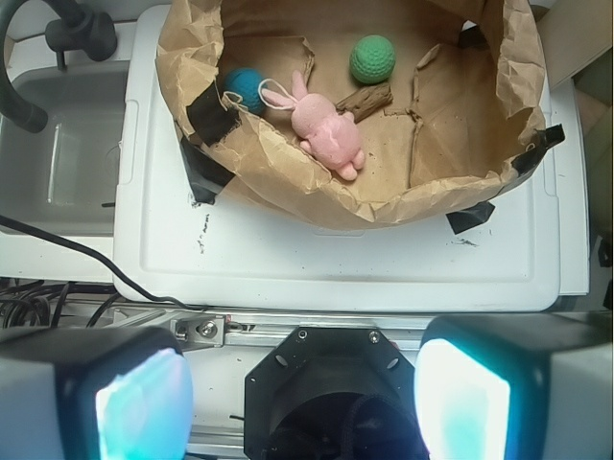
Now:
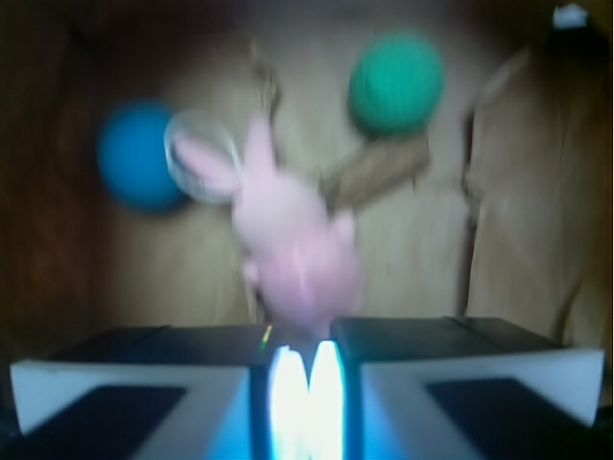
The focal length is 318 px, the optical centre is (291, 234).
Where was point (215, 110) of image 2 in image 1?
[282, 72]
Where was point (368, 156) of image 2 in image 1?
[359, 95]
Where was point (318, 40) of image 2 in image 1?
[335, 41]
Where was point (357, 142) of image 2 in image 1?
[354, 90]
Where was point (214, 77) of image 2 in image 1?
[282, 56]
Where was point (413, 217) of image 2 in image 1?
[384, 129]
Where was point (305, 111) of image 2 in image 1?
[328, 75]
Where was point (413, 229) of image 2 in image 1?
[383, 135]
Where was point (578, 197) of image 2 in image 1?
[477, 120]
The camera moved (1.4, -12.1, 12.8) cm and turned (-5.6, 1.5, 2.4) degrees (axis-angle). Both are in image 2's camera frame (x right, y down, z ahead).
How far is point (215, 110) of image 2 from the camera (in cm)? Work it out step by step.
Match in image 1: (282, 72)
Lens distortion: small
Corrected for the turn = (282, 72) rotated by (5.6, -1.5, -2.4) degrees = (265, 31)
Parallax in y = 31 - 110 = -79 px
Pixels from centre = 31 - 234 = -203 px
Depth = (focal length × move down - pixels from centre × move ahead) / parallax = (318 × (-12.1) - (-203) × 12.8) / (-79) = (-3847.8 - (-2598.4)) / (-79) = -1249.4 / (-79) = 15.8 cm
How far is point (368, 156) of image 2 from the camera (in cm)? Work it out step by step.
Match in image 1: (359, 95)
Lens distortion: small
Corrected for the turn = (359, 95) rotated by (5.6, -1.5, -2.4) degrees = (347, 54)
Parallax in y = 54 - 156 = -102 px
Pixels from centre = 54 - 234 = -180 px
Depth = (focal length × move down - pixels from centre × move ahead) / parallax = (318 × (-12.1) - (-180) × 12.8) / (-102) = (-3847.8 - (-2304)) / (-102) = -1543.8 / (-102) = 15.1 cm
